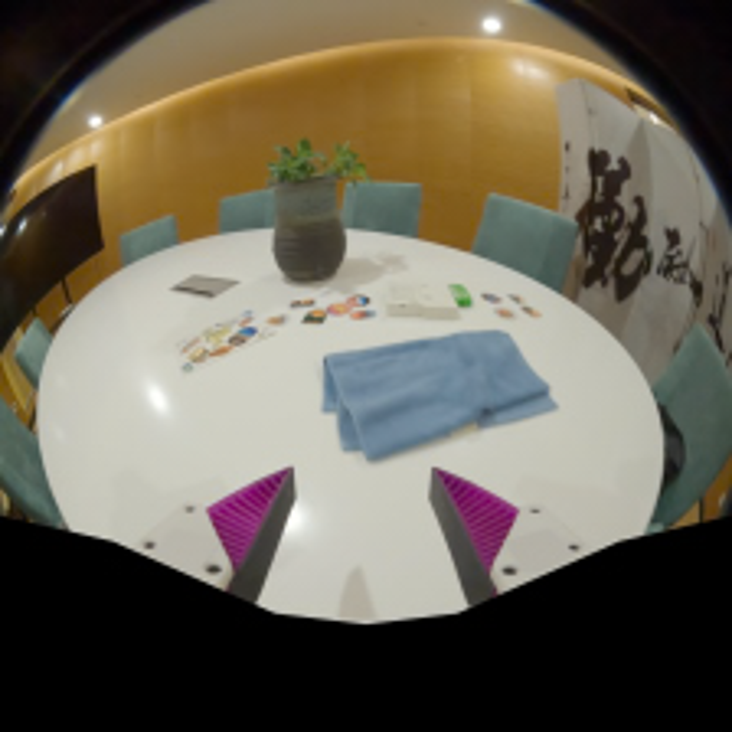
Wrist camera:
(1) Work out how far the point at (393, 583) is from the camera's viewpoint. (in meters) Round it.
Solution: 0.22 m, roughly.
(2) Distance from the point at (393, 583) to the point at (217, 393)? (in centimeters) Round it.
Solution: That's roughly 38 cm.
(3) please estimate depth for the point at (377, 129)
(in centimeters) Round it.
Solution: Around 206 cm.
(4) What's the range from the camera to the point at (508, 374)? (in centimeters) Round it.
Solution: Its depth is about 42 cm.
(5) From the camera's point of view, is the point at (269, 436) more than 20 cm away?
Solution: Yes.
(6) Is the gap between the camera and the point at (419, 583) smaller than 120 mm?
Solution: No.
